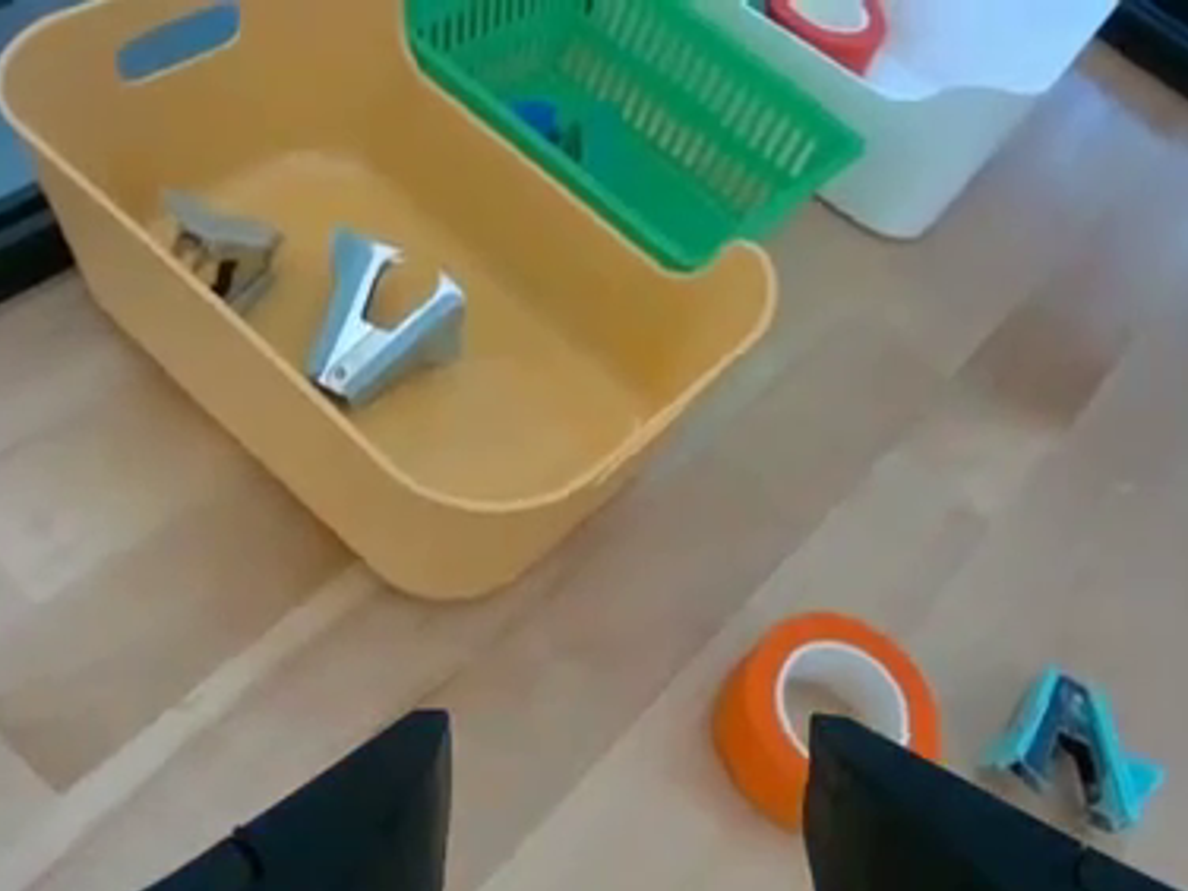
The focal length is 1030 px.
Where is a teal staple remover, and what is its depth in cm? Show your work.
Pixel: (1078, 750)
Edges: (1016, 713), (1151, 789)
Size in the image = √((1151 − 1016)² + (789 − 713)²) = 155 px
Real size ≈ 4.5 cm
Depth = focal length × real size / size in the image = 1030 × 4.5 / 155 = 29.9 cm
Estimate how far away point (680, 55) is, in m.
0.40
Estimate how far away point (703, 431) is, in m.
0.37
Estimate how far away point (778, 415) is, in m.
0.38
